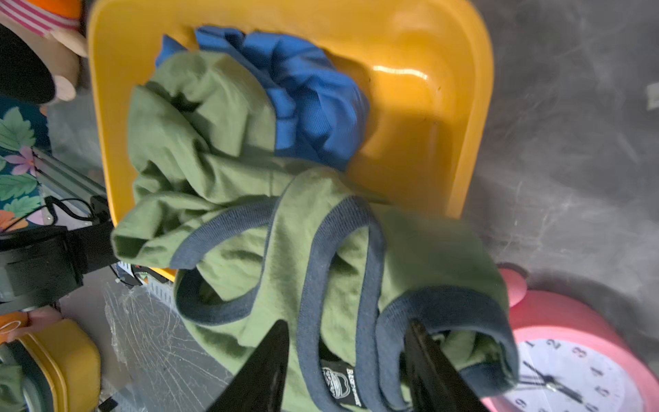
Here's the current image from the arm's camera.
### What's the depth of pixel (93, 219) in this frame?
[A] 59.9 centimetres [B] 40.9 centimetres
[B]

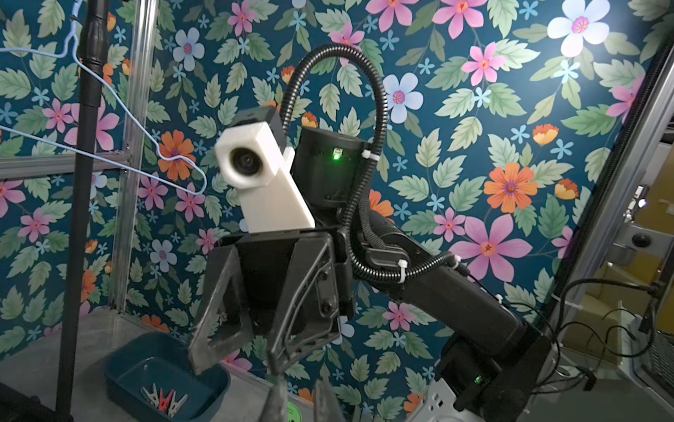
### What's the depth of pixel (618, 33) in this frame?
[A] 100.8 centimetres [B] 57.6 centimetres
[B]

